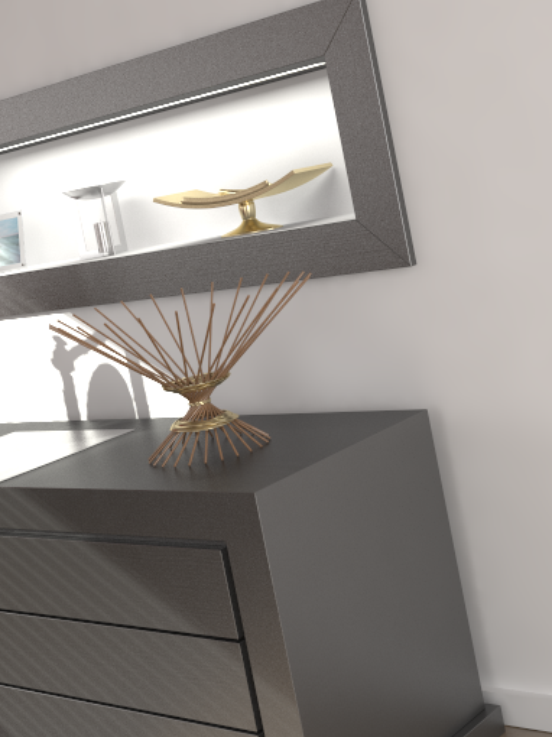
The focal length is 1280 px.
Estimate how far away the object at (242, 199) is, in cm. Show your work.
Endpoints: (154, 201), (331, 166)
Real span: about 38.8 cm
Span in pixels = sqrt((331 - 154)^2 + (201 - 166)^2) = 180 px
Distance from the camera = focal length * real span / span in pixels = 1280 * 38.8 / 180 = 275.9 cm
